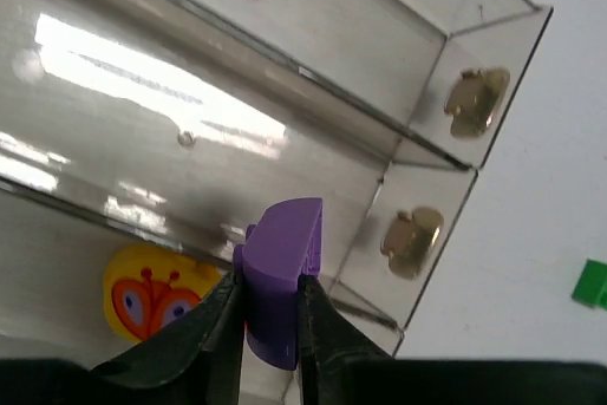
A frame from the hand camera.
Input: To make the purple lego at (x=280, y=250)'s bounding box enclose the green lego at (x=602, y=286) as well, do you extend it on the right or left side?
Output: right
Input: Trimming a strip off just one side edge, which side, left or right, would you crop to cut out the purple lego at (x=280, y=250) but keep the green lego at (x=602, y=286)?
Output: left
